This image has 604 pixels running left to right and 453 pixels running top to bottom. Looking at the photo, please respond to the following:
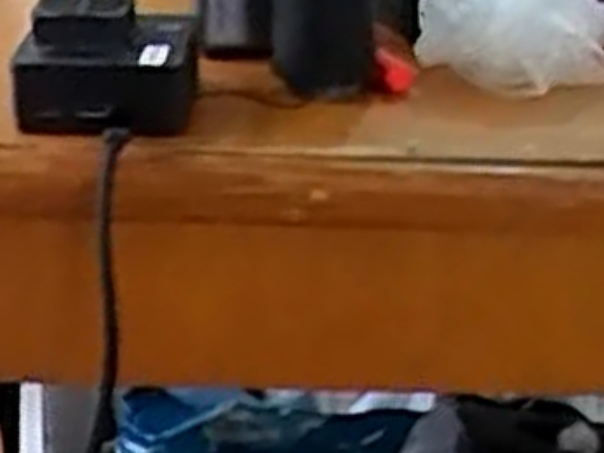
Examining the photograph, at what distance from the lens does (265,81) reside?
0.613m

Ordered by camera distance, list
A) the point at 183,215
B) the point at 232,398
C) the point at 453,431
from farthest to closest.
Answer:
the point at 453,431, the point at 232,398, the point at 183,215

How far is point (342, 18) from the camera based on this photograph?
0.607 m

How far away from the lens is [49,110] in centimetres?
55.7

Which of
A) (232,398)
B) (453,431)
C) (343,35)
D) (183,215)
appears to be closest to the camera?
(183,215)

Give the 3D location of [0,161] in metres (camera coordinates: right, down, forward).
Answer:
(-0.122, -0.027, 0.540)

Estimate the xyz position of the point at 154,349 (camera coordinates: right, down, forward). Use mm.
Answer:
(-65, 54, 590)

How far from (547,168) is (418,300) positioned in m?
0.080

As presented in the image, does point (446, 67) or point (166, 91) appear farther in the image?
point (446, 67)

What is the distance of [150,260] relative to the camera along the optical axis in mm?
567

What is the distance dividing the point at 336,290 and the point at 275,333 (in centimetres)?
3.6

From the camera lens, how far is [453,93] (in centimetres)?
60.5

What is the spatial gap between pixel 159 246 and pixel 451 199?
126 mm

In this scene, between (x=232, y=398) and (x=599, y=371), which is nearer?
(x=599, y=371)

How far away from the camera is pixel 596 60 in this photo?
23.95 inches

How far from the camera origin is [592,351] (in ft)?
1.806

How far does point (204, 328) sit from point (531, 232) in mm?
150

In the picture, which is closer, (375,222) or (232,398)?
(375,222)

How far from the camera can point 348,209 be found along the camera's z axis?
1.782 ft

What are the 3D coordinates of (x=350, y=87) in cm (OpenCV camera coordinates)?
(2.3, -6.5, 60.7)

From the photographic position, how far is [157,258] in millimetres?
566

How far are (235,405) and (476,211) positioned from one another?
1.044 feet

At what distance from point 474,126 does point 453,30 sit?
0.239ft
